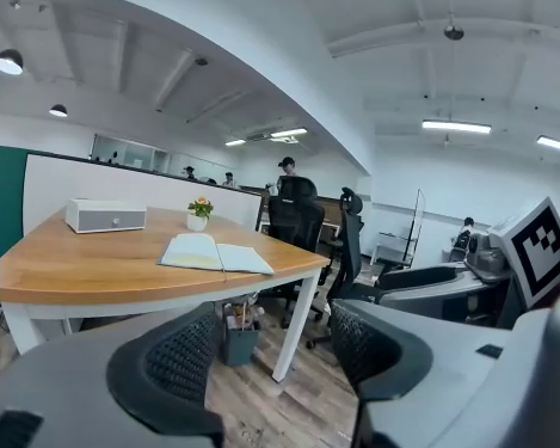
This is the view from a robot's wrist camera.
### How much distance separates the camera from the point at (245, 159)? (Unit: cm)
584.0 centimetres

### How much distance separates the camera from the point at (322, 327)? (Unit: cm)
145.8 centimetres

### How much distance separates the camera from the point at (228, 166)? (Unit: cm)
609.4 centimetres

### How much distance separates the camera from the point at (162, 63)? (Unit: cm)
256.6 centimetres

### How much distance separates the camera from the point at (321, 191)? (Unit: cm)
501.9 centimetres

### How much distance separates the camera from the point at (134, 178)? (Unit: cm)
93.1 centimetres

